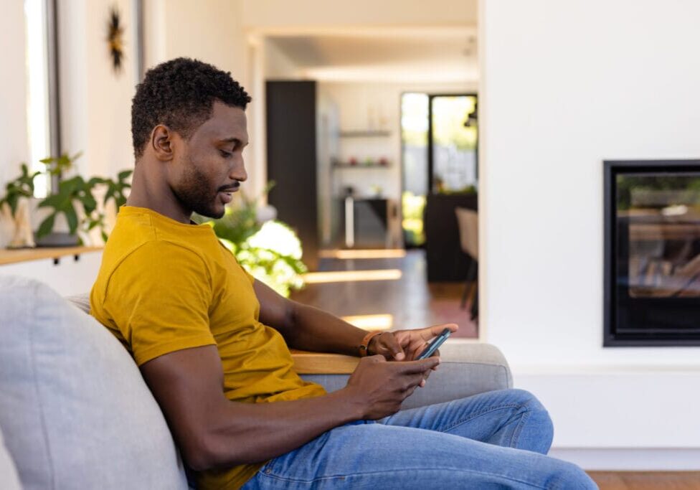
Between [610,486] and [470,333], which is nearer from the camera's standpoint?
[610,486]

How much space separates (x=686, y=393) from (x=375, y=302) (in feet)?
14.4

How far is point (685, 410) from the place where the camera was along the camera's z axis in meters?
3.04

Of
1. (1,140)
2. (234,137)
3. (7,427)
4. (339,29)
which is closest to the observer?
(7,427)

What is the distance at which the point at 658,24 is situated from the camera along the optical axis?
3121 mm

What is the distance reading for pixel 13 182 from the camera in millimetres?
3969

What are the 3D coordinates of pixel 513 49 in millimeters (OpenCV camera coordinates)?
(556, -665, 3152)

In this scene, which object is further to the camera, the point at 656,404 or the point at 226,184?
the point at 656,404

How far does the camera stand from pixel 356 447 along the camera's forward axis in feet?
4.66

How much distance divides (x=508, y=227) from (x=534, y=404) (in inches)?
55.8

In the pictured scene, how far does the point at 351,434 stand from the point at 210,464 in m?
0.22

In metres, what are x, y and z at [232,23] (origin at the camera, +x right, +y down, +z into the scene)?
(-1.09, -2.05, 8.57)

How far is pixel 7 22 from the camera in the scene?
3945mm

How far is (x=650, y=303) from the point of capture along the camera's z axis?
10.6 feet

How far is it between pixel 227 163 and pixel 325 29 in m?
7.72

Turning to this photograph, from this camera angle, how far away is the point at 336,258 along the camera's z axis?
12.0m

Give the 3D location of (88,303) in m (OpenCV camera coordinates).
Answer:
(-0.49, 0.11, 1.73)

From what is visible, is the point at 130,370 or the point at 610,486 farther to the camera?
the point at 610,486

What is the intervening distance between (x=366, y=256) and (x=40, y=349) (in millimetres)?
11379

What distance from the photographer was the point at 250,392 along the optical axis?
60.3 inches

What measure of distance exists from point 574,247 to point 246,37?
679 cm

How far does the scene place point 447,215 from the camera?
356 inches

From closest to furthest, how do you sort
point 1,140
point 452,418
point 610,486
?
point 452,418 < point 610,486 < point 1,140
